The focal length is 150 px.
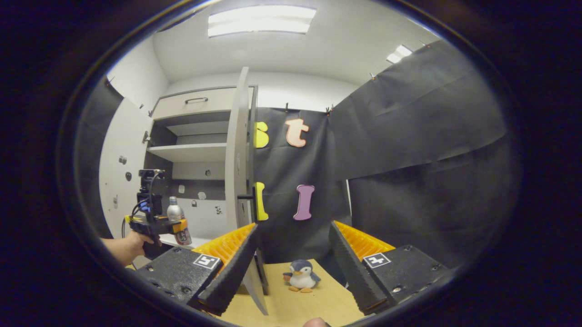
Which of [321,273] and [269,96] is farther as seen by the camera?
[269,96]

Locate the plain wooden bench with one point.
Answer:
(291, 304)

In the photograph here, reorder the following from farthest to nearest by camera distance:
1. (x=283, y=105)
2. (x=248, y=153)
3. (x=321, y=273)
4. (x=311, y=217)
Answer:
1. (x=283, y=105)
2. (x=311, y=217)
3. (x=321, y=273)
4. (x=248, y=153)

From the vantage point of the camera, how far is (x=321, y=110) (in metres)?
1.350

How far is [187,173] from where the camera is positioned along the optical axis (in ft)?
2.211

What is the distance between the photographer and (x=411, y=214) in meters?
0.522

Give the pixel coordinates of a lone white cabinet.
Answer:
(200, 136)

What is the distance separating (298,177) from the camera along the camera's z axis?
3.440 feet

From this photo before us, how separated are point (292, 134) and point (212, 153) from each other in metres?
0.699

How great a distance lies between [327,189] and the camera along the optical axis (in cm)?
105.4

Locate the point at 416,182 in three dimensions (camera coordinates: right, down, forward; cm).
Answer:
(62.2, 8.8, 52.4)

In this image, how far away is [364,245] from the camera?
87 millimetres

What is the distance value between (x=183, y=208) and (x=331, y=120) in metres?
1.307

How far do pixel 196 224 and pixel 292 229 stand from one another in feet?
2.142

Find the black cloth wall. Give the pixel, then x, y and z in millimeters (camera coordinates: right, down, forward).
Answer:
(409, 149), at (568, -94, 527)

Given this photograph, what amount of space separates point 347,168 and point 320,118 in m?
0.563

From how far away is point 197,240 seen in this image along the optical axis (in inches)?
21.64

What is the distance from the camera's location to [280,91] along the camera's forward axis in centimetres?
142.9

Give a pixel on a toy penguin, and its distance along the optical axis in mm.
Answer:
(301, 276), 475 mm

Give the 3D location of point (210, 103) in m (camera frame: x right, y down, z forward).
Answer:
(-0.343, -0.307, 0.495)

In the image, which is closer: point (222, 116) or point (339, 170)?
point (222, 116)
